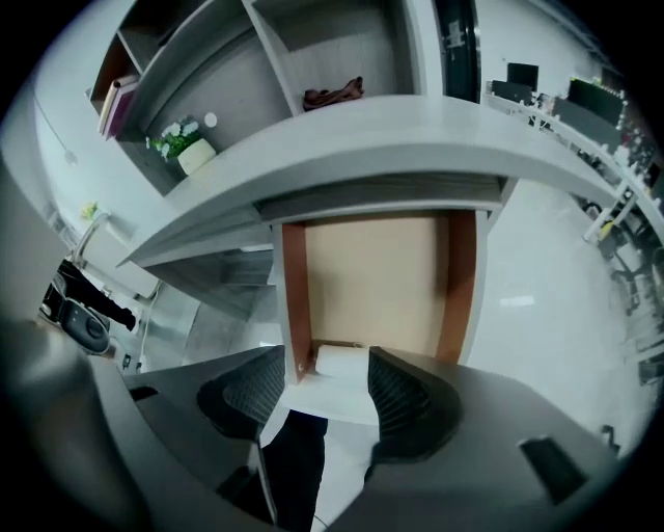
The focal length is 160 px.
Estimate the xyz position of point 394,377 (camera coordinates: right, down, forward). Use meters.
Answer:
(0.031, 0.053, 0.063)

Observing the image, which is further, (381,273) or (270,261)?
(270,261)

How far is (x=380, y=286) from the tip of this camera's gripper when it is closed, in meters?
0.104

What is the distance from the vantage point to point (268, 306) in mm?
850

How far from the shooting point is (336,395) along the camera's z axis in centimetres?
15.6

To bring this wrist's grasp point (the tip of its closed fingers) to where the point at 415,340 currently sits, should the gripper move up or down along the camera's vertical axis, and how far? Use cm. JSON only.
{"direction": "down", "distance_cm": 4.3}

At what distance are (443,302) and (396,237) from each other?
0.101m

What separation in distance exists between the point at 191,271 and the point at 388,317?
30.87 inches

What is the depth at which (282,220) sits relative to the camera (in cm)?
13.7

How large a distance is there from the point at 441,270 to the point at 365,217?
110mm

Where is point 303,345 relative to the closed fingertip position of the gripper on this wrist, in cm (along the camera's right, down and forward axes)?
(-2.7, 4.6, 7.9)

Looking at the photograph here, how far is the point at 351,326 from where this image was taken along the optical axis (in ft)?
0.643

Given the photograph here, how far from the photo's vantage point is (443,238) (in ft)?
0.514

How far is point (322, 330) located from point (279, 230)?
0.143 metres

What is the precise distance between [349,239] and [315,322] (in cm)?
11.9

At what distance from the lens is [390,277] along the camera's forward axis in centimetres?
17.7

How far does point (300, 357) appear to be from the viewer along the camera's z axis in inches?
6.95

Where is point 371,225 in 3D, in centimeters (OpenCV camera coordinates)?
(4.8, -4.8, 17.3)

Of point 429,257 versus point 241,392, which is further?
point 429,257

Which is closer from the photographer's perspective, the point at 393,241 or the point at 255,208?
the point at 255,208

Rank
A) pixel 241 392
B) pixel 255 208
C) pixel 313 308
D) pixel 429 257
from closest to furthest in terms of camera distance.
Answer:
1. pixel 241 392
2. pixel 255 208
3. pixel 429 257
4. pixel 313 308

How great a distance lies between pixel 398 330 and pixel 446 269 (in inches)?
3.79

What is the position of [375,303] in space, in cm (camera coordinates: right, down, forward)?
(5.5, 4.5, 18.5)

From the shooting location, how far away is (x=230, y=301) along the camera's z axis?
2.473 ft

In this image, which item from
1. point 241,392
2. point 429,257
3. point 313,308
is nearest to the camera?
point 241,392

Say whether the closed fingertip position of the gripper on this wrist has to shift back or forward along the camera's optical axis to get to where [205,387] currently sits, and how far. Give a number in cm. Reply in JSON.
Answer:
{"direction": "back", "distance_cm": 6.9}

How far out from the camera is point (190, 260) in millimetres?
558
